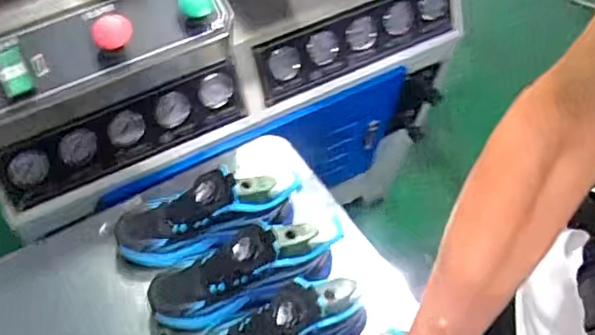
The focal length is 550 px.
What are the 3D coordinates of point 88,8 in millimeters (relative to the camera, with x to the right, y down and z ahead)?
(-249, -189, 646)

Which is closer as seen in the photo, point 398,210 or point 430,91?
point 430,91

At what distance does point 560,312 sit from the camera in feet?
1.70

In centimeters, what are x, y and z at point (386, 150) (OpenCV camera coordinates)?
(20.7, -3.7, 138.1)

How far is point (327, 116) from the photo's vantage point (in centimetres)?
107.1

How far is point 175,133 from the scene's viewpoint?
2.943ft

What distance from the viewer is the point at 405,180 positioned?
1.70 m

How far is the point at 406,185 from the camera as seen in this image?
1694 millimetres

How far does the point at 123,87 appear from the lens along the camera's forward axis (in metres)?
0.66

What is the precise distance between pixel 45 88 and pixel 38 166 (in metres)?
0.24

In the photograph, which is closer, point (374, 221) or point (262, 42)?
point (262, 42)

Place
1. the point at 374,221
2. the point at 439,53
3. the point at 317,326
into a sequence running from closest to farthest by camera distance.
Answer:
the point at 317,326
the point at 439,53
the point at 374,221

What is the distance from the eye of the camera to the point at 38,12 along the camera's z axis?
0.63 metres

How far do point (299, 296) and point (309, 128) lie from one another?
1.783ft

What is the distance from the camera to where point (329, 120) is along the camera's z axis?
1.09 meters

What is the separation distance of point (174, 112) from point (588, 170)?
2.039 feet

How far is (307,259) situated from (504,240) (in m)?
0.27

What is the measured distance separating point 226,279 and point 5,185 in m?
0.40

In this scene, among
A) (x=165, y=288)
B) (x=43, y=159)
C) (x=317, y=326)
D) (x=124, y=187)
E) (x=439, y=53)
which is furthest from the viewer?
(x=439, y=53)

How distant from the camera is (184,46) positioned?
675 millimetres

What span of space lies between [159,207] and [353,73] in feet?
1.58

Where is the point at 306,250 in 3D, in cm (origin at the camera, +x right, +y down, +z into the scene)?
(0.9, 9.8, 65.0)

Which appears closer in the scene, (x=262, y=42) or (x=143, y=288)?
(x=143, y=288)
